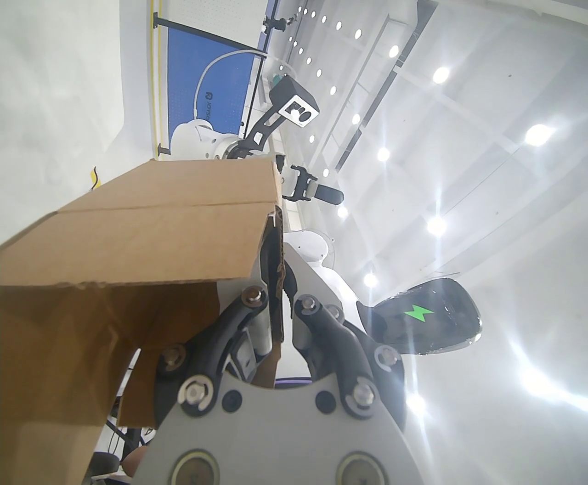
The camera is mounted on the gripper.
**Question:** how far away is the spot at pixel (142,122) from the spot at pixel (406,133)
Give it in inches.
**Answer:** 191.0 in

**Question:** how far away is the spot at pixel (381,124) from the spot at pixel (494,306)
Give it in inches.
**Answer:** 167.1 in

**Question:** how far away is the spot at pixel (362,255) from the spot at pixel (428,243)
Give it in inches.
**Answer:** 52.4 in

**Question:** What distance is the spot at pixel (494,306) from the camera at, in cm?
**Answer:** 338.1 cm

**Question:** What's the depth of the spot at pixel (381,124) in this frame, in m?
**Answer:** 4.929 m

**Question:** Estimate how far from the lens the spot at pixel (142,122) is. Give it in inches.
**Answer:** 93.1 in

